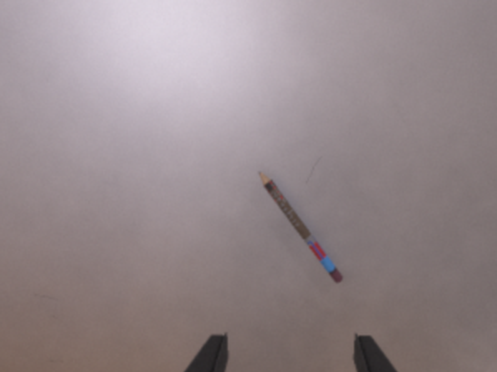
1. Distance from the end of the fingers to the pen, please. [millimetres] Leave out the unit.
116
